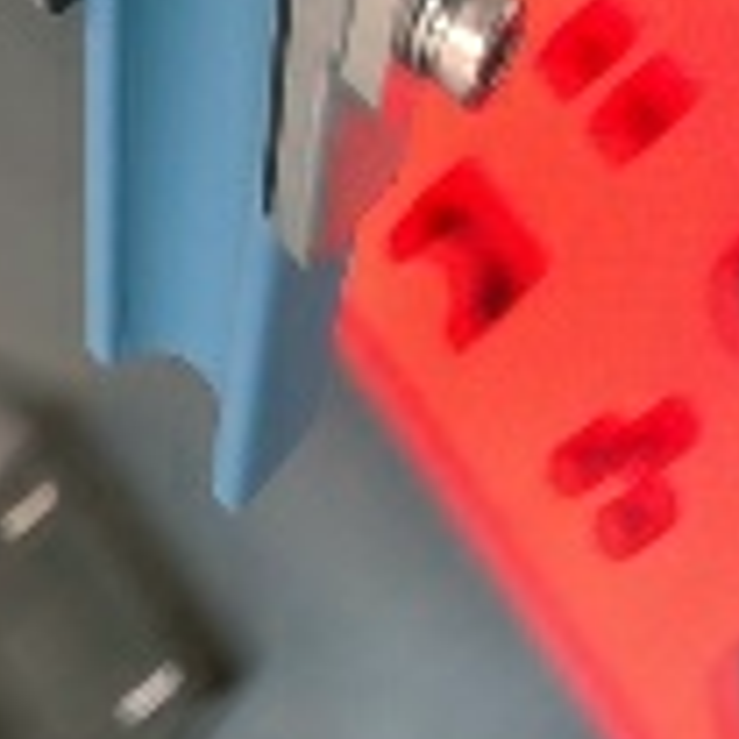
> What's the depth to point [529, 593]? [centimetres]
Close to 38.1cm.
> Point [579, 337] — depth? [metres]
I'd estimate 0.387m.
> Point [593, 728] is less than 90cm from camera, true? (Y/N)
Y
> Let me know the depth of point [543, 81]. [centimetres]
Roughly 40.0cm.
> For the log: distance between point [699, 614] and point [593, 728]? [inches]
Estimated: 2.6in.
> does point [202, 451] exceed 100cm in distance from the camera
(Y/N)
N
